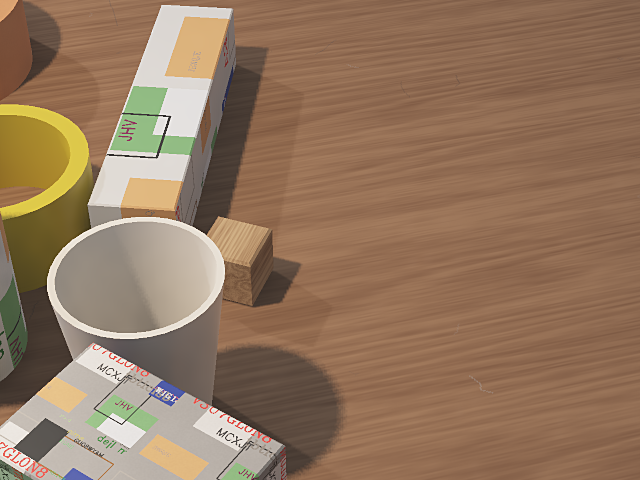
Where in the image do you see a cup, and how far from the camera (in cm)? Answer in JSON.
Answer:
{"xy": [144, 296], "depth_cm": 54.5}

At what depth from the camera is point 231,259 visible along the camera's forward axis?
59.1 centimetres

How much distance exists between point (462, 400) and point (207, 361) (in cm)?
12.4

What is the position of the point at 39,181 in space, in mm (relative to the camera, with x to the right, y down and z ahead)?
(-152, -32, 672)

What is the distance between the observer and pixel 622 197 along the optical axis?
66.9 cm

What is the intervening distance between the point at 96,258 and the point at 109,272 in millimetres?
11

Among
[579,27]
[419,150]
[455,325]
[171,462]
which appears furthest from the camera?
[579,27]

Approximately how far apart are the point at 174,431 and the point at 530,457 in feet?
0.591

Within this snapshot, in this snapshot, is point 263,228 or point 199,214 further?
point 199,214

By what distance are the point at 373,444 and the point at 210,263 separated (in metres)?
0.110

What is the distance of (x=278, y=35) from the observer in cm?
78.8

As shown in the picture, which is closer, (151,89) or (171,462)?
(171,462)

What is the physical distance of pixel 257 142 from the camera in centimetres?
70.5

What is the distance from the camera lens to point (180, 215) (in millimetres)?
615

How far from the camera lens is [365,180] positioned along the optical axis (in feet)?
2.231

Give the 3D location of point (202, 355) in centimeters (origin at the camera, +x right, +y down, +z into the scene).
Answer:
(-4.7, 4.7, 50.3)

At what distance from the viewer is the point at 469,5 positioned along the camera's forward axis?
81.5cm

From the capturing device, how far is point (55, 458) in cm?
42.3

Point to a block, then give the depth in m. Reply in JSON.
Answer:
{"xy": [243, 258], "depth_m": 0.591}
